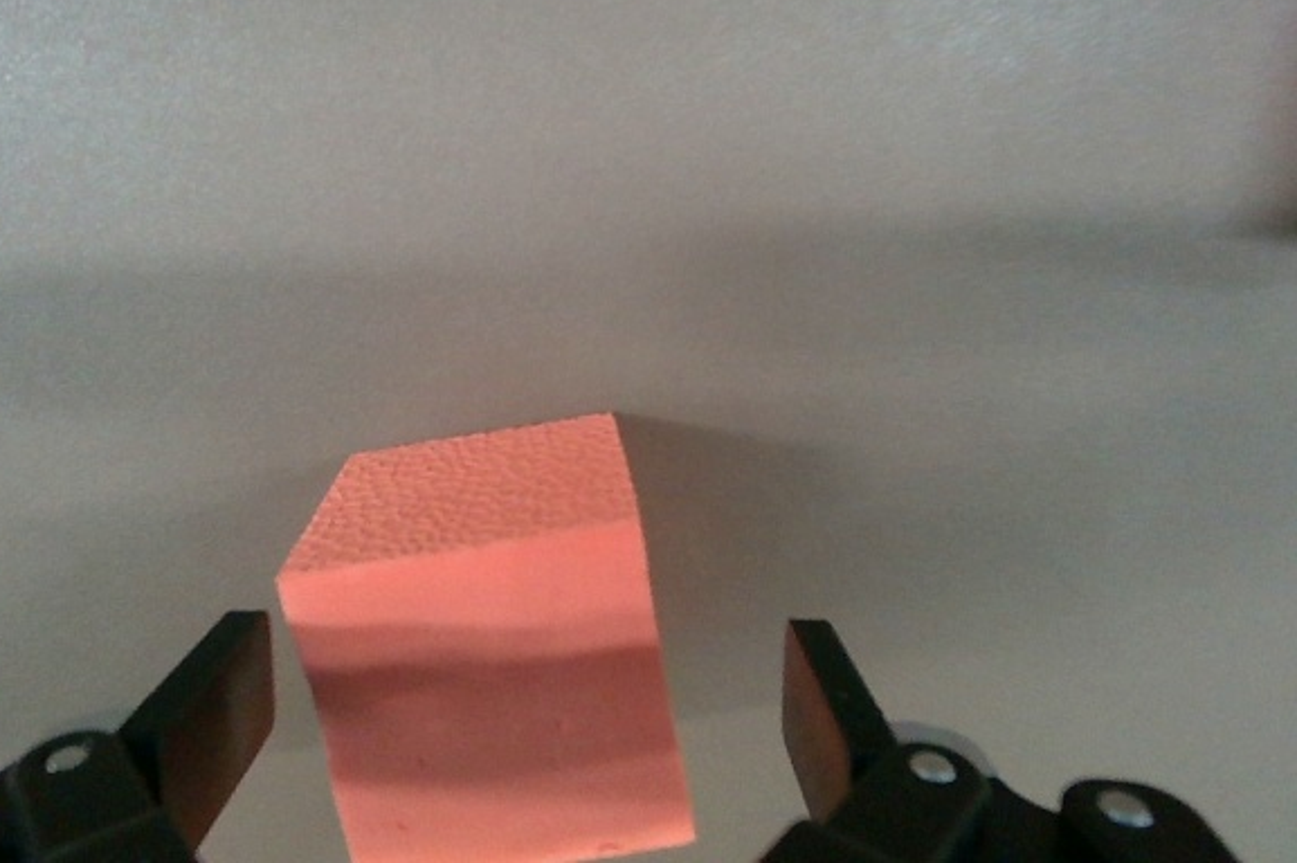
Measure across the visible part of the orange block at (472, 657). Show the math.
Physical span ≈ 5.6 cm
Endpoints: (310, 685), (658, 626)
Apparent span = √((658 − 310)² + (685 − 626)²) = 353 px
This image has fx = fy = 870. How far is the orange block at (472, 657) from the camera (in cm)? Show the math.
Distance from the camera = focal length × physical span ÷ apparent span = 870 × 5.6 ÷ 353 = 13.8 cm
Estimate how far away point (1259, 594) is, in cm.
20.6
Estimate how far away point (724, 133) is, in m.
0.179
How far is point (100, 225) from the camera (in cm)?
17.9
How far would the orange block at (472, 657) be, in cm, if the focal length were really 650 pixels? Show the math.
Distance from the camera = focal length × physical span ÷ apparent span = 650 × 5.6 ÷ 353 = 10.3 cm
